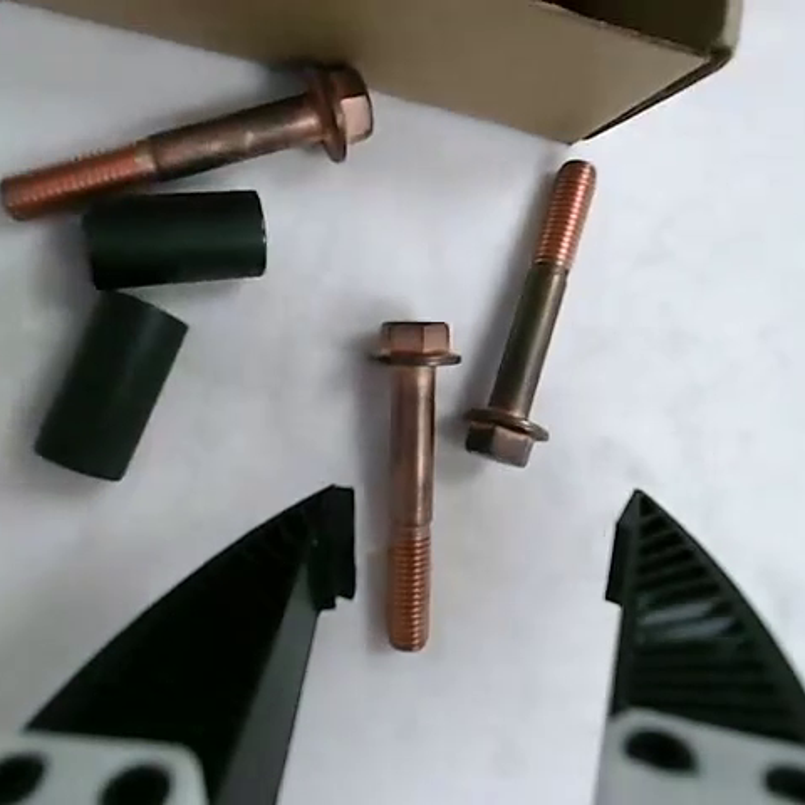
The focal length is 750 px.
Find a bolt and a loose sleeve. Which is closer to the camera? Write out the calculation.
Bolt: at (410, 478), depth ~ 17.6 cm
Loose sleeve: at (173, 238), depth ~ 15.5 cm
Compare the depths: 15.5 < 17.6
Closer: loose sleeve
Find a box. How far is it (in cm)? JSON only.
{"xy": [527, 51], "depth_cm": 15.4}
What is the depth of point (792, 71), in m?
0.225
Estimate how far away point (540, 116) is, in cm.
18.5
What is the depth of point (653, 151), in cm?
20.9
